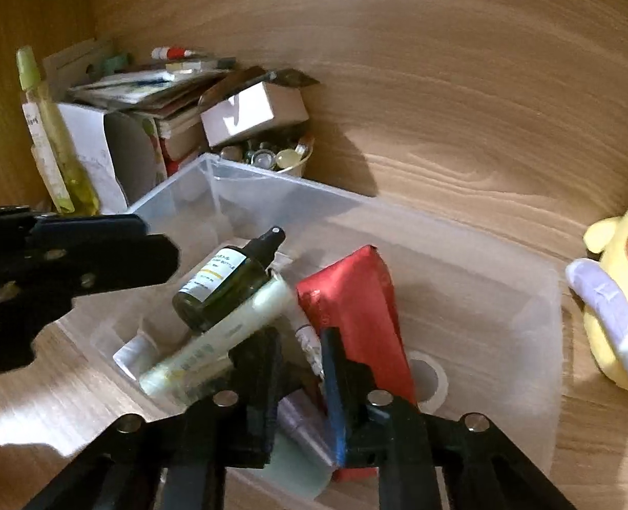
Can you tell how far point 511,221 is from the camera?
~263 mm
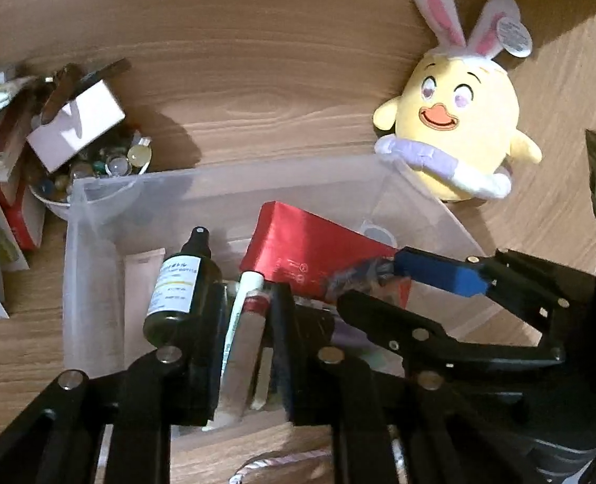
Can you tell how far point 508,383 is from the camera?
~91 mm
